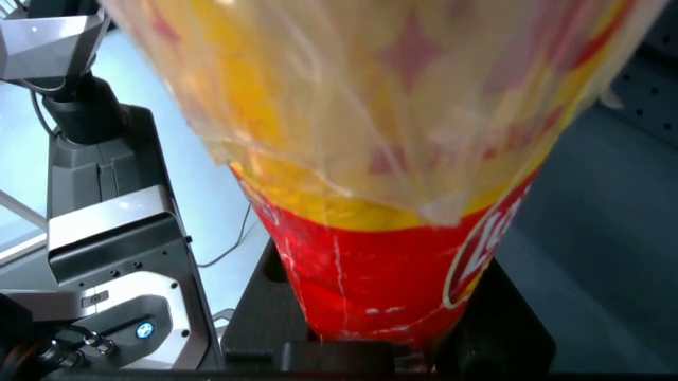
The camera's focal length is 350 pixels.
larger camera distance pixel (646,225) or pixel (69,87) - Pixel (69,87)
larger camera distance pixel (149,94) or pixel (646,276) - Pixel (149,94)
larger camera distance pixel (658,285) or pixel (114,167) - Pixel (114,167)
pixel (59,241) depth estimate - 41.1 cm
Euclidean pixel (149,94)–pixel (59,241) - 189.7 cm
